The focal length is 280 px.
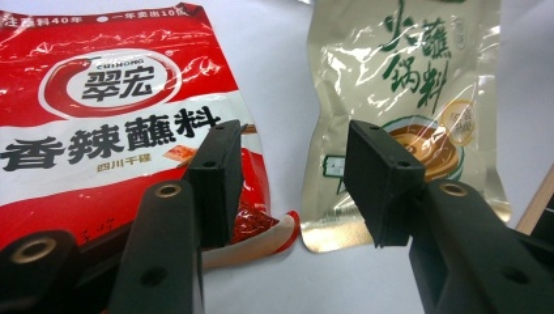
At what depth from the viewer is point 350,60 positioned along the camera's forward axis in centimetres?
15.3

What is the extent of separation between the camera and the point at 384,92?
0.157 m

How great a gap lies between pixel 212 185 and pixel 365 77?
112 millimetres

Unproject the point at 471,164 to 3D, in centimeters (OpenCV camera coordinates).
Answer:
(11.6, 0.4, 16.8)

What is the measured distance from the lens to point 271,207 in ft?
0.509

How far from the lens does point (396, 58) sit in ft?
0.506

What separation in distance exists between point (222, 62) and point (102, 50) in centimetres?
8.5

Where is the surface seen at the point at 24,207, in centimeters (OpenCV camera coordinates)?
(-11.3, 2.2, 12.6)

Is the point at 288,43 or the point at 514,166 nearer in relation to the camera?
the point at 514,166

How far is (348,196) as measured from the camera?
0.158m

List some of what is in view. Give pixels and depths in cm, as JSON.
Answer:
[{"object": "red seasoning packet", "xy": [118, 118], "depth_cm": 17.1}]

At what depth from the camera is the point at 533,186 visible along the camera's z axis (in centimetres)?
18.7

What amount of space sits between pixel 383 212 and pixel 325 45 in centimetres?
10.2

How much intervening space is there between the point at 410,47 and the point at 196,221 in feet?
0.480

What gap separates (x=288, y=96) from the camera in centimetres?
20.4

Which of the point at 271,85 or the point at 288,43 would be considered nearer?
the point at 271,85

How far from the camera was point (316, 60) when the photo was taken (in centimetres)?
15.2

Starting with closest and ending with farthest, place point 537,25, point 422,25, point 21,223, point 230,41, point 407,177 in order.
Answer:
point 407,177, point 21,223, point 422,25, point 230,41, point 537,25
